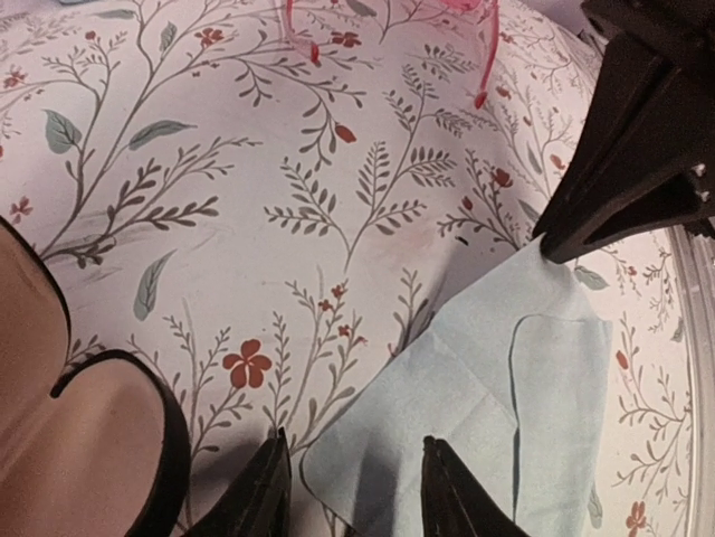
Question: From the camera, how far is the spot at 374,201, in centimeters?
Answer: around 14.4 cm

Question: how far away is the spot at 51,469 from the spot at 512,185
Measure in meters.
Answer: around 0.210 m

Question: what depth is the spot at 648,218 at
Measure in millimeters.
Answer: around 109 mm

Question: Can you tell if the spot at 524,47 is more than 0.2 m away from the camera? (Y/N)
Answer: Y

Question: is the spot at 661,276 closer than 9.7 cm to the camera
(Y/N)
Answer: N

